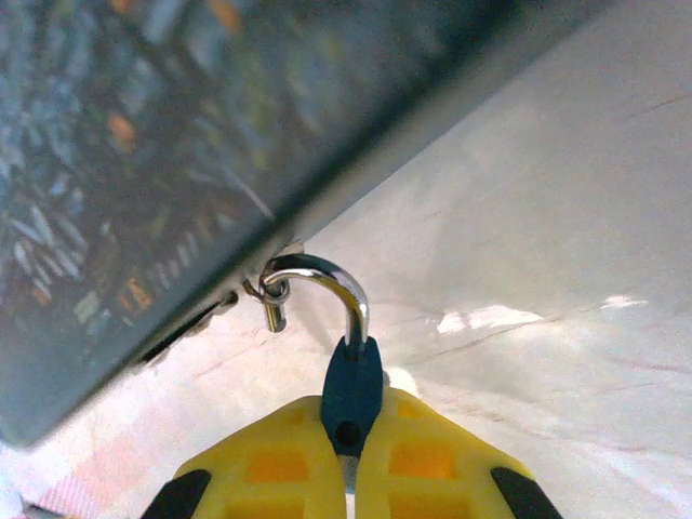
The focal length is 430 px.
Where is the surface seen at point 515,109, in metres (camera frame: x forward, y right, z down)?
(0.086, 0.036, -0.031)

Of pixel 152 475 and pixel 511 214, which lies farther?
pixel 152 475

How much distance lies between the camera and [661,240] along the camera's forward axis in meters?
0.082

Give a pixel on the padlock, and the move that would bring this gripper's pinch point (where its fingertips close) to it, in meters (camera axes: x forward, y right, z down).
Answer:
(353, 384), offset (-0.009, 0.001, -0.011)

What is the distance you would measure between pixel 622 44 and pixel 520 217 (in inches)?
1.42

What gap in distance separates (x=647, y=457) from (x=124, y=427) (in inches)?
10.91

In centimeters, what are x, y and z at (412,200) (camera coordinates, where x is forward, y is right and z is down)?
(10.6, 1.8, -1.5)

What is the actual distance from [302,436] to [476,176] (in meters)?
0.066

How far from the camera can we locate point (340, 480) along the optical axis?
2.39 inches

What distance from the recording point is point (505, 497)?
0.055 m

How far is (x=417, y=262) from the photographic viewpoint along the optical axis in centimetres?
11.2

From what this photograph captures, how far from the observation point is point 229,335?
0.169m

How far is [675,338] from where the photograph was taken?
0.088 m

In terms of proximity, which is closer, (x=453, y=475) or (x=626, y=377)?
(x=453, y=475)

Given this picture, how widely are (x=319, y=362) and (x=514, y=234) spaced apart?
0.267ft

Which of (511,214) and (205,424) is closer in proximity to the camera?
(511,214)

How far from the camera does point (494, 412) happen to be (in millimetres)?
119

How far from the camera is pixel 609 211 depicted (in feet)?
0.279
